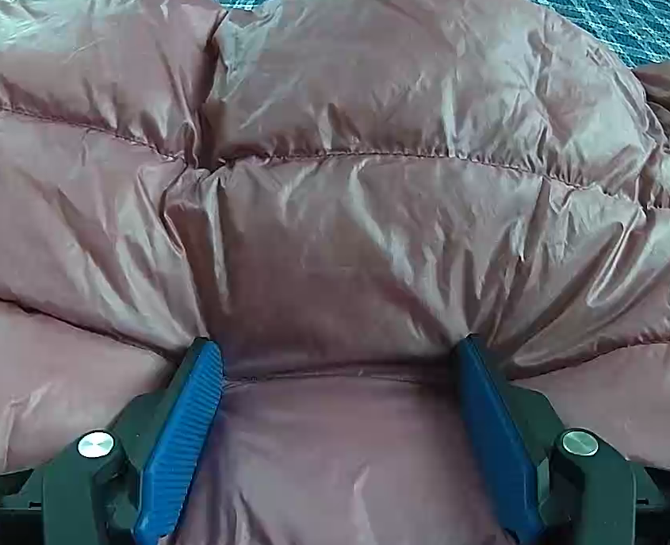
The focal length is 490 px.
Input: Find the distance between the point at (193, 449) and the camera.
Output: about 0.092 m
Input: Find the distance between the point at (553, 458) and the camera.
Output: about 0.074 m
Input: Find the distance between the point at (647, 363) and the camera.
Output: about 0.111 m
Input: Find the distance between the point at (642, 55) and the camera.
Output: about 0.273 m
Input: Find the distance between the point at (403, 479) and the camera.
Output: about 0.098 m
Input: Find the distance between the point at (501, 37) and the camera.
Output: about 0.130 m
